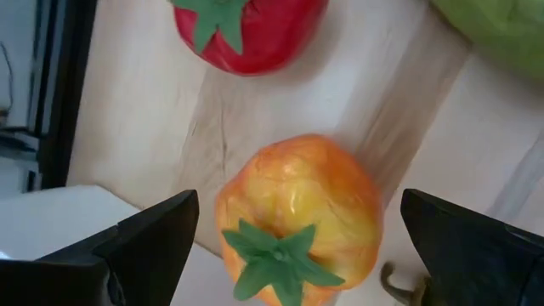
From the look of it, the red tomato at pixel 251,30 is 4.3 in from the camera.
distance from the orange-red tomato at pixel 297,216 to the red tomato at pixel 251,30 is roughly 3.0 in
The depth of the orange-red tomato at pixel 297,216 is 4.2 in.
The Euclidean distance from point 374,223 to point 270,161 measures 2.0 in.
Of point 402,68 and point 145,217, the lower depth value goes to point 145,217.
